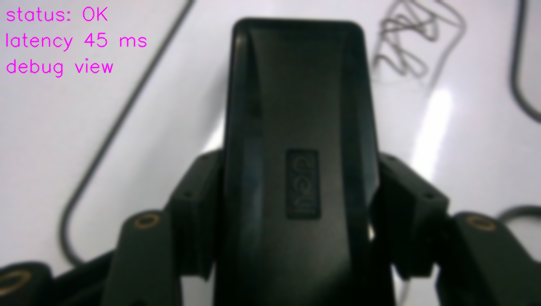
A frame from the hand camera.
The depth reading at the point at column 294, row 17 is fourteen centimetres.
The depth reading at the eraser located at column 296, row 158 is eight centimetres.
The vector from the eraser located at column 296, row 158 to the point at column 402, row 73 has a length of eight centimetres.
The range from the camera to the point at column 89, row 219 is twelve centimetres.
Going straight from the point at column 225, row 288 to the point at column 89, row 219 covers eight centimetres.
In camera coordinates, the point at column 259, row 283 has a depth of seven centimetres.
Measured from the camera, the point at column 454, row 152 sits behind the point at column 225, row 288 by five centimetres.
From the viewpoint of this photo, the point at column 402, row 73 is thirteen centimetres away.
